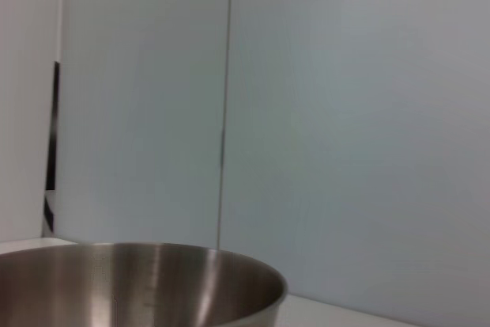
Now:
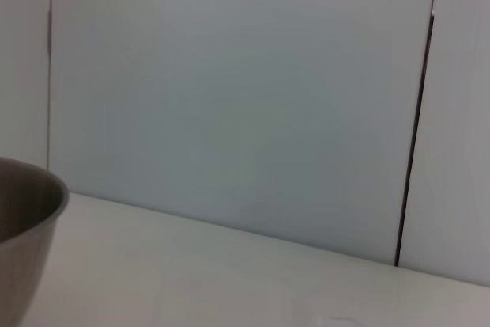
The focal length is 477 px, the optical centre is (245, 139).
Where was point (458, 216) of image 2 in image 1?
out of view
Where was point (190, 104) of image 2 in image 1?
[343, 204]
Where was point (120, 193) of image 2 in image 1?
hidden
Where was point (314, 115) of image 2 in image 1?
[464, 213]
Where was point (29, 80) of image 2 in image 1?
[205, 187]
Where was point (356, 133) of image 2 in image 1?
out of view
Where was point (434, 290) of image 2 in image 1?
out of view
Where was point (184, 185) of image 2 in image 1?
[341, 278]
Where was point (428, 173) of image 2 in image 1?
out of view
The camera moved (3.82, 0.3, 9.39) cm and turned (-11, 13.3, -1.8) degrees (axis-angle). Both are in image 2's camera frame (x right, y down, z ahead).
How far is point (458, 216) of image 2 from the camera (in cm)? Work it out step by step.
Same point in image 1: out of view, so can't triangulate
Depth ≈ 40.6 cm
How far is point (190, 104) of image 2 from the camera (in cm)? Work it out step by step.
Same point in image 1: (343, 204)
Lens distortion: small
With the camera's turn undone = (343, 204) rotated by (11, -13.3, 1.8) degrees = (230, 112)
Disparity in x = 230 - 190 = 40 px
Pixels from centre = 230 - 245 = -15 px
Depth = (focal length · move right - pixels from centre · move ahead) / disparity = (477 · 3.82 - (-15) · 9.39) / 40 = (1822.14 - (-140.85)) / 40 = 1962.99 / 40 = 49.1 cm
